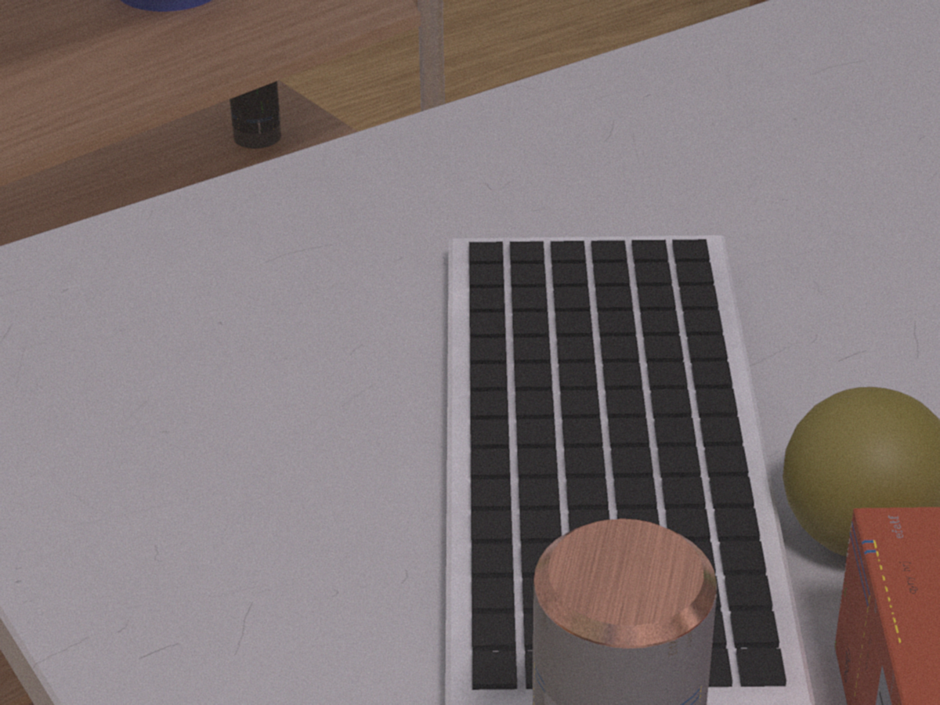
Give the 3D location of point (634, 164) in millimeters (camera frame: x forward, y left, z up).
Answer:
(1011, -84, 96)

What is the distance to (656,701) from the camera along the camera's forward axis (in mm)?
571

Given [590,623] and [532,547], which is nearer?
[590,623]

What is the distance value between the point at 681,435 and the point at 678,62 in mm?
349

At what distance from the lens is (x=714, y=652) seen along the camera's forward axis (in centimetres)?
71.0

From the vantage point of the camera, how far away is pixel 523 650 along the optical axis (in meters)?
0.716

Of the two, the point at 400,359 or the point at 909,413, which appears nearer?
the point at 909,413

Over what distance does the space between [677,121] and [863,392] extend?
0.327 metres

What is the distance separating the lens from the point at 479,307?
2.895 feet

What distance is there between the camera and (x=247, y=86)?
1.522 metres

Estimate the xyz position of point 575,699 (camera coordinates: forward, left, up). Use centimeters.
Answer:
(57.5, -3.1, -10.1)

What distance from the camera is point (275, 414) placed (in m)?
0.850

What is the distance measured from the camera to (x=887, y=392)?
0.753m

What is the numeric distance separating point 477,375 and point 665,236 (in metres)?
0.141

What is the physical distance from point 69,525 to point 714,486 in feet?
0.846

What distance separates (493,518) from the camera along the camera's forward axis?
769mm

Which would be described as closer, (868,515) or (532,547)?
(868,515)
